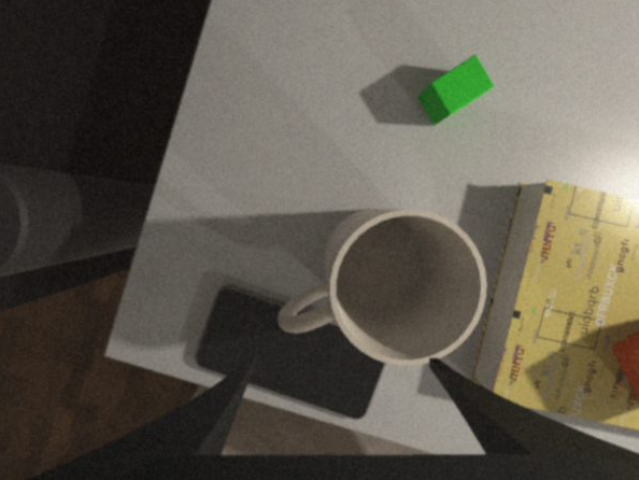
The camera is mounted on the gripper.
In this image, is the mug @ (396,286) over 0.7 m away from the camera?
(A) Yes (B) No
(B)
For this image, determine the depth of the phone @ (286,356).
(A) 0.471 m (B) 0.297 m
(B)
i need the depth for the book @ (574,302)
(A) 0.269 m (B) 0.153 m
(A)
